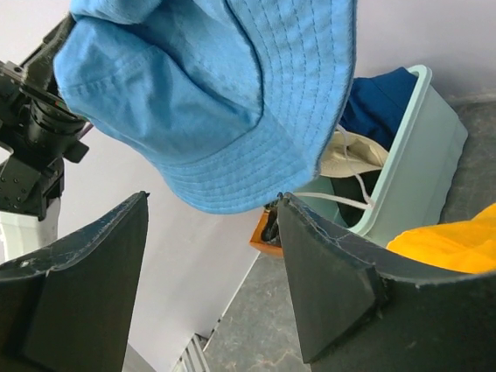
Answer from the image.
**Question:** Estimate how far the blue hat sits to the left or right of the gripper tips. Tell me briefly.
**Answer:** 0.002 metres left to line up with the blue hat.

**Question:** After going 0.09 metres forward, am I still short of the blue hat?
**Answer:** yes

